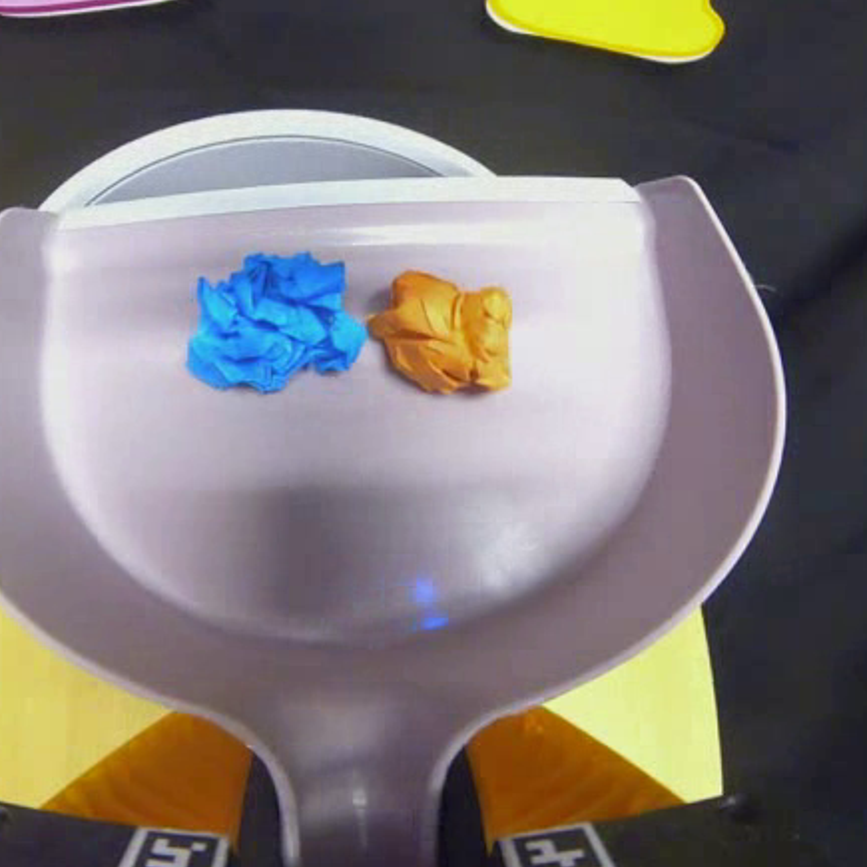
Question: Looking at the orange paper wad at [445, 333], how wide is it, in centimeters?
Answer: Maybe 3.5 centimeters.

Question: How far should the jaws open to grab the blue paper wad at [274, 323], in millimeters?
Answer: Approximately 44 millimeters.

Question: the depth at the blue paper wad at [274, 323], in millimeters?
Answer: I'd estimate 162 millimeters.

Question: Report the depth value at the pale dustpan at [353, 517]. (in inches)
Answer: 6.2 inches or so.

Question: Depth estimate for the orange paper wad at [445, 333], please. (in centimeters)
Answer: That's 15.6 centimeters.

